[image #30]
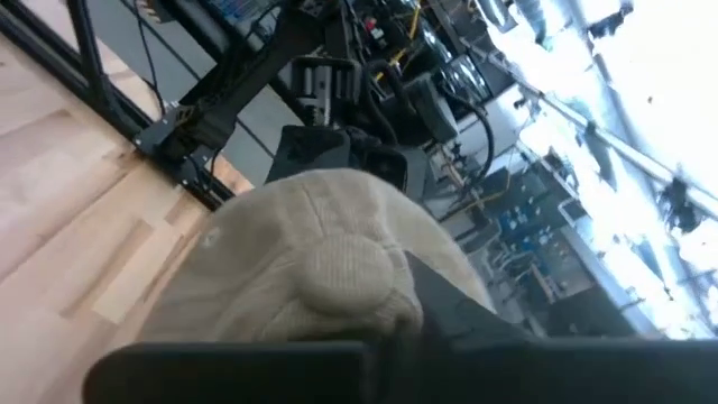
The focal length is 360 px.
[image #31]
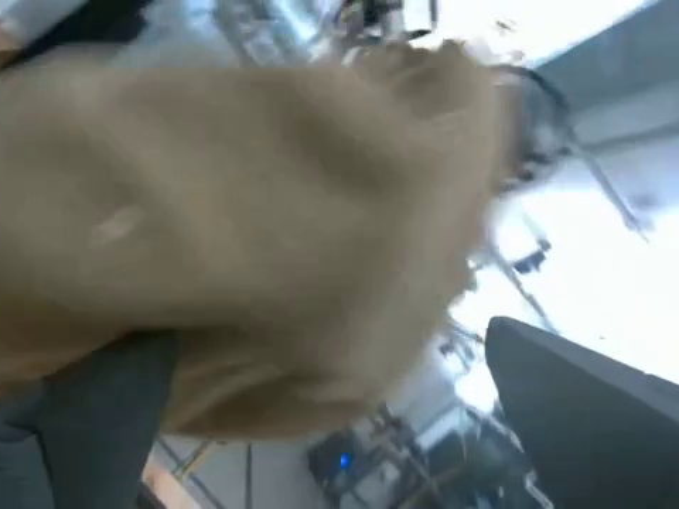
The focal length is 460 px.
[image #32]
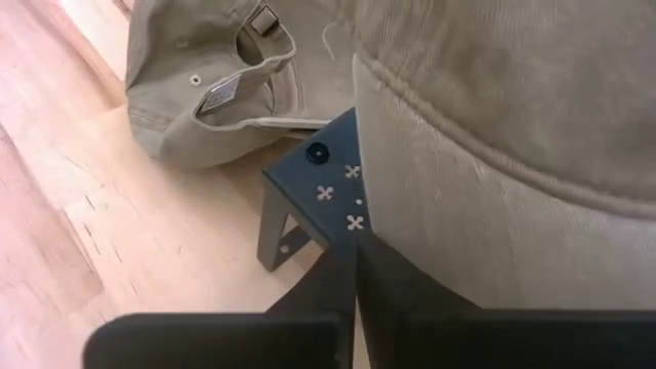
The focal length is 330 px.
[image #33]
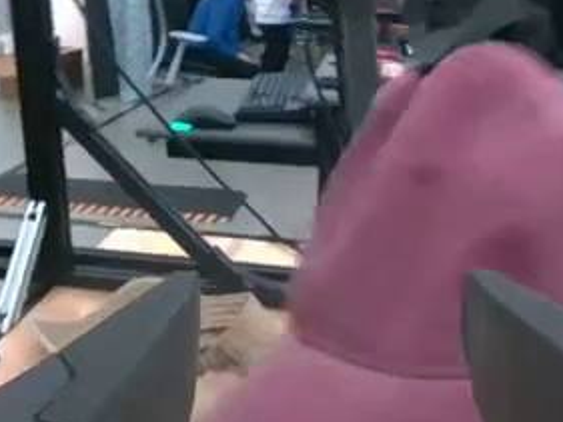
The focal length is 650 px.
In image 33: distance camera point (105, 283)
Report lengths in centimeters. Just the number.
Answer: 77.6
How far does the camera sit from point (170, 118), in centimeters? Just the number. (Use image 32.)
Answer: 23.8
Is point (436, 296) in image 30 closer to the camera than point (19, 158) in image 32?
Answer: Yes.
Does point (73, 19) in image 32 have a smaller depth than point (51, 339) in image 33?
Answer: Yes.
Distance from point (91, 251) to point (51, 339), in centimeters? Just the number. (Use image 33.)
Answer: 21.9
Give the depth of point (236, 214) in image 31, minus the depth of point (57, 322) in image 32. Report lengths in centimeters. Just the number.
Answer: -11.8
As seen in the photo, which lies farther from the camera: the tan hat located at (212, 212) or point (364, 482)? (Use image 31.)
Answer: point (364, 482)
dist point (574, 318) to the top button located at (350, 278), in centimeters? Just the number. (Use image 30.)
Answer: 309.6
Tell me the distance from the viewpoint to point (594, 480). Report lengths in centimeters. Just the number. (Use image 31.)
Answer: 7.8
